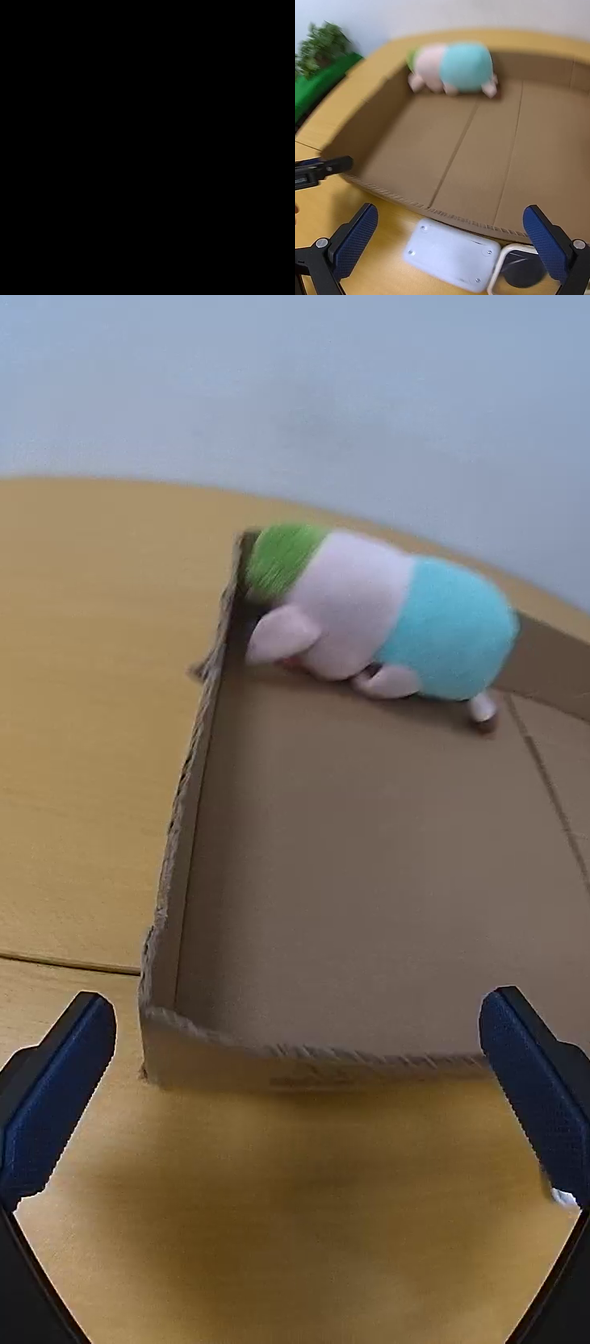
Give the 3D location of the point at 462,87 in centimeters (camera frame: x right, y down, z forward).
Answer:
(3.9, -11.8, 34.2)

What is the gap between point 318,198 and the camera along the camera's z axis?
29.3 cm

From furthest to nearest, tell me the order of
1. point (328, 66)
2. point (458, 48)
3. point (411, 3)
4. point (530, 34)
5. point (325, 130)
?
point (328, 66) > point (411, 3) > point (530, 34) > point (325, 130) > point (458, 48)

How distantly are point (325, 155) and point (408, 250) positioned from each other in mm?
186

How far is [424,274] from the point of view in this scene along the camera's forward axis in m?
0.18

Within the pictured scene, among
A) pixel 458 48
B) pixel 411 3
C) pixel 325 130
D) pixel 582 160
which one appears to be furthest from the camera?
pixel 411 3

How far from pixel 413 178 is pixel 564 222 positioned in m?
0.22

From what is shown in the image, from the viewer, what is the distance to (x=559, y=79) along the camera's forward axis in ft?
1.04

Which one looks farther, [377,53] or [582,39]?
[377,53]

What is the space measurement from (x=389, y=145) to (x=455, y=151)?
0.12 meters

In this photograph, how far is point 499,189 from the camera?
22.6cm

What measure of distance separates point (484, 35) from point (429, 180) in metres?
0.63

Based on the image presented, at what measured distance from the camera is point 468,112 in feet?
1.08

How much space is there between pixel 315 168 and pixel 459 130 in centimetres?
22.7

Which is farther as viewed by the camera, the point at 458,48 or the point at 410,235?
the point at 458,48

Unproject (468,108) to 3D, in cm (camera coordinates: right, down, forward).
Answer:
(4.9, -7.4, 33.7)

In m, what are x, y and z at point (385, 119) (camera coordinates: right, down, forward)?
(-0.117, -0.057, 0.356)

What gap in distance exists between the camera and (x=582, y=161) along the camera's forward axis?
0.21m

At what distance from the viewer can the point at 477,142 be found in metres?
0.28

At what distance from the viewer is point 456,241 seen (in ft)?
0.59

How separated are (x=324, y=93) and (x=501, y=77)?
1.06 meters

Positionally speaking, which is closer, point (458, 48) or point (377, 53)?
point (458, 48)

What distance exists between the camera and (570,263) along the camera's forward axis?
5.2 cm
